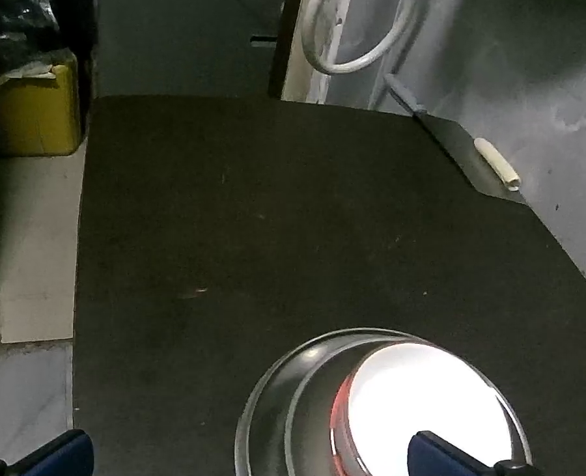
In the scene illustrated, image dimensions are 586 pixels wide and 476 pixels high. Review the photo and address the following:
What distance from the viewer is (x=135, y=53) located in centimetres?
104.0

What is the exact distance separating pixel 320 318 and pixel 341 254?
0.072 m

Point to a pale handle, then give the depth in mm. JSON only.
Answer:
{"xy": [498, 164], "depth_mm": 544}

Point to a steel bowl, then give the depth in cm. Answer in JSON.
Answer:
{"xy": [310, 456], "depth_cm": 18.7}

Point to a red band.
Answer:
(340,421)

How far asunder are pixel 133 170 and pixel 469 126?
1.461 feet

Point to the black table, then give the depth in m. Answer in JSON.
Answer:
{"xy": [310, 235], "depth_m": 0.384}

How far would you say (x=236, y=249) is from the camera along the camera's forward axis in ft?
1.161

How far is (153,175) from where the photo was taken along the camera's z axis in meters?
0.402

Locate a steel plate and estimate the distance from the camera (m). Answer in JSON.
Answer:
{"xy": [255, 456], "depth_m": 0.198}

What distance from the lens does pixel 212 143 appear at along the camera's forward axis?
1.510ft

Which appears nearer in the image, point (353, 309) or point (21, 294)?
point (353, 309)

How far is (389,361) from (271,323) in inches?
4.71

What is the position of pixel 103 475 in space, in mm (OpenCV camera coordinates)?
(-94, 117, 207)

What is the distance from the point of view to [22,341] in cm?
103.8

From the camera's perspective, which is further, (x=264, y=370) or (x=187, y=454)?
(x=264, y=370)

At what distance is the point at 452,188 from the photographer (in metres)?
0.496

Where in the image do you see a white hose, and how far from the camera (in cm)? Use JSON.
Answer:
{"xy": [311, 19], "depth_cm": 61.6}

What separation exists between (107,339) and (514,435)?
23.4 centimetres

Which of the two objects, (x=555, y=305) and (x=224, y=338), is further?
(x=555, y=305)

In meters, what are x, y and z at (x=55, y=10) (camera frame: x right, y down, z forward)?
(-0.761, -0.798, 1.357)

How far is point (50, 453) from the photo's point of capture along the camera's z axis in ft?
0.342

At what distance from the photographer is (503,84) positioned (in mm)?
549
